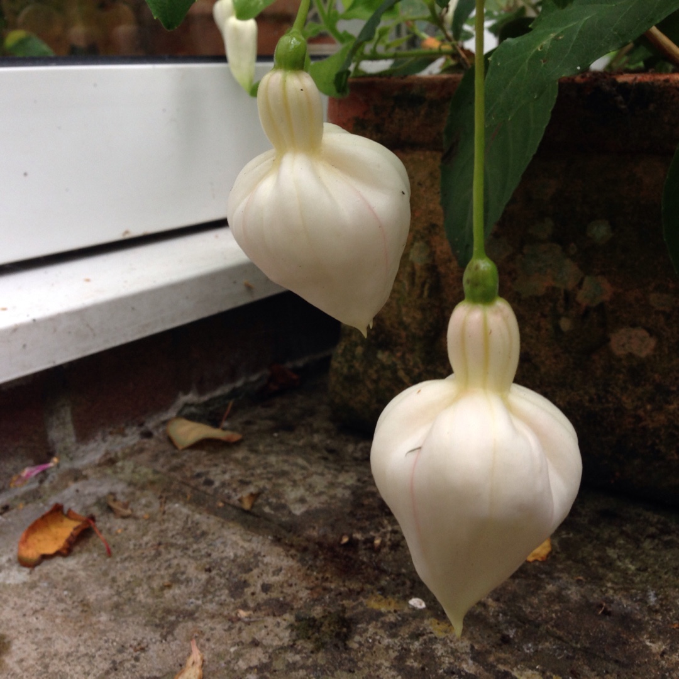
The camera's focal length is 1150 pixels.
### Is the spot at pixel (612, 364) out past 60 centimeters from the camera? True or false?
false

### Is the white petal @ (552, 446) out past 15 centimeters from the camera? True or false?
true

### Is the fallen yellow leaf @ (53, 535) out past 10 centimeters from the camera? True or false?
true

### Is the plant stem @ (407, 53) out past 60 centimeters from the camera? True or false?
false

